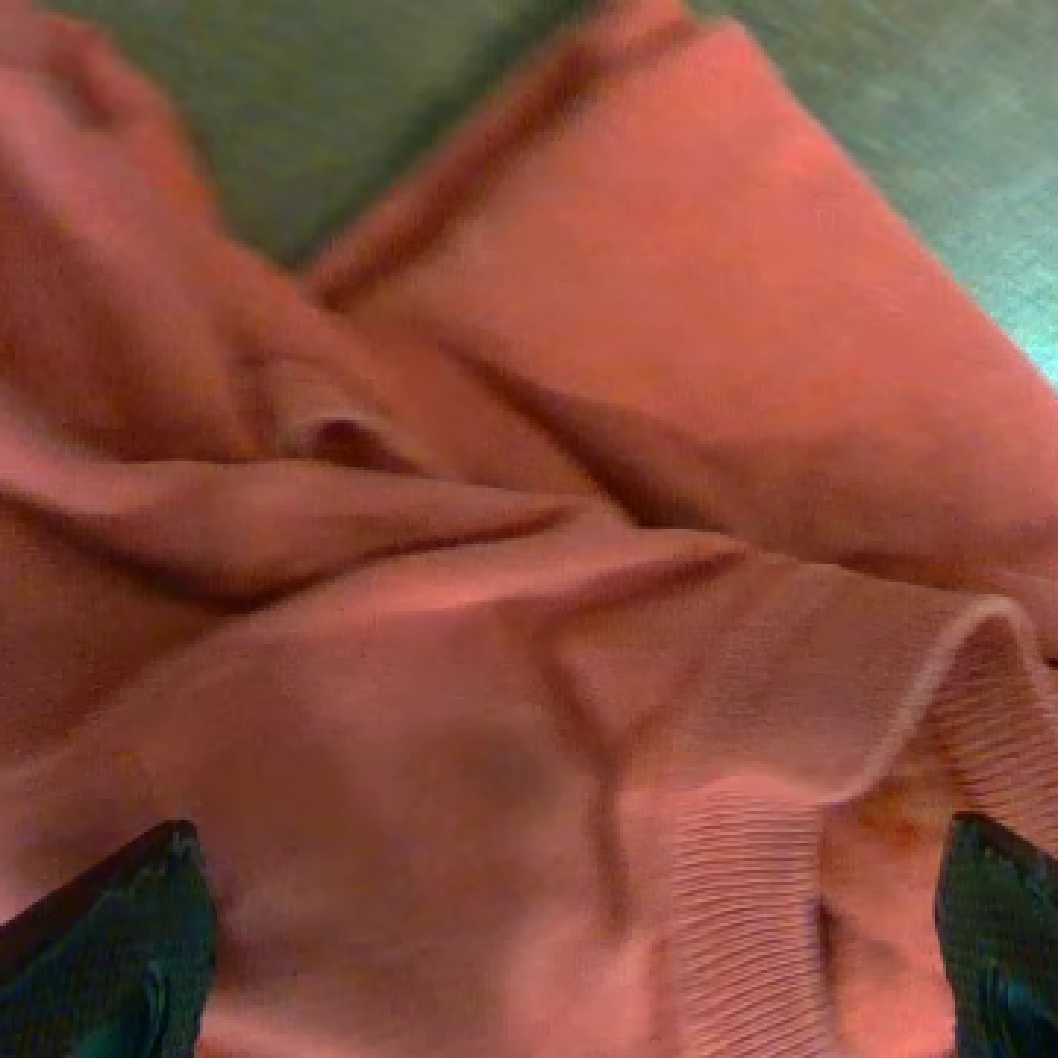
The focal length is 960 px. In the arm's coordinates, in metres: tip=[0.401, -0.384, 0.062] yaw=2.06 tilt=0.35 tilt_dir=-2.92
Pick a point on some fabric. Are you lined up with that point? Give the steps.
Fabric: at (477, 559)
Spot straight below the gripper: (549, 758)
Offset right in the image ≈ -0.009 m
Offset up in the image ≈ 0.025 m
Image right, in the arm's axes = (cos(yaw), sin(yaw)) = (cos(2.06), sin(2.06)) = (-0.470, 0.883)
Image up, in the arm's axes = (-sin(yaw), cos(yaw)) = (-0.883, -0.470)
Move = offset right * image right + offset up * image up = -0.009 * (-0.470, 0.883) + 0.025 * (-0.883, -0.470) = (-0.018, -0.020) m
Goal = tip + move = (0.401, -0.384) + (-0.018, -0.020) = (0.383, -0.404) m
Distance to move = sqrt((-0.018)^2 + (-0.020)^2) = 0.027 m
Lined up (within 0.02 m)? 0.027 >= 0.02, so no
